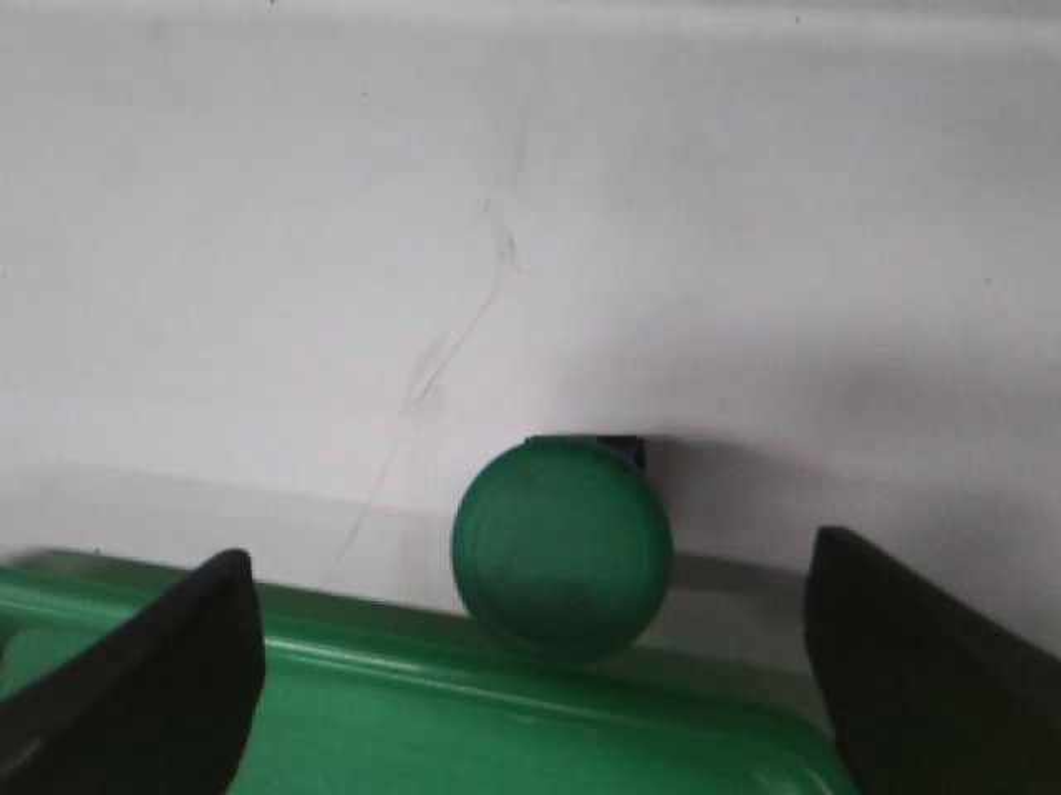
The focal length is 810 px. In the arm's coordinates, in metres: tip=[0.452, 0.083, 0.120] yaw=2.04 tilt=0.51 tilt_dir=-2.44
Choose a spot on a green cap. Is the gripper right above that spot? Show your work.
Green cap: at (564, 547)
Where the gripper would land: (564, 581)
Gap right in the picture ~ 0.000 m
Gap up in the picture ~ 0.005 m
Picture right, in the arm's axes = (cos(yaw), sin(yaw)) = (cos(2.04), sin(2.04)) = (-0.452, 0.892)
Picture up, in the arm's axes = (-sin(yaw), cos(yaw)) = (-0.892, -0.452)
Move = gap right * picture right + gap up * picture up = 0.000 * (-0.452, 0.892) + 0.005 * (-0.892, -0.452) = (-0.004, -0.002) m
Target = tip + move = (0.452, 0.083) + (-0.004, -0.002) = (0.448, 0.081) m
Distance to move = sqrt((-0.004)**2 + (-0.002)**2) = 0.004 m
Lined up (within 0.02 m)? 0.004 < 0.02, so yes
